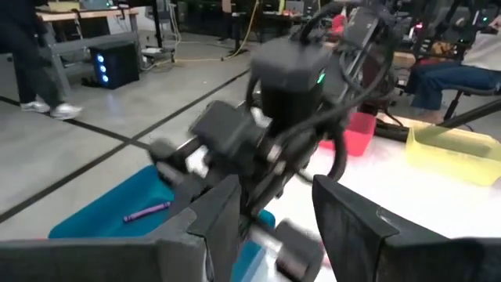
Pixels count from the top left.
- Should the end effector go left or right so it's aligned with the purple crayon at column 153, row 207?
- Looks like left.
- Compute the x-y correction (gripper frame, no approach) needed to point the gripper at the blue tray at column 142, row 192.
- The offset is 20.8 centimeters to the left and 17.8 centimeters down.
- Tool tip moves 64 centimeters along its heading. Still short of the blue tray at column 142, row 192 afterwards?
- no
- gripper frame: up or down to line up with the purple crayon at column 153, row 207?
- In the end effector's frame, pointing straight at the purple crayon at column 153, row 207 requires the gripper to move down.
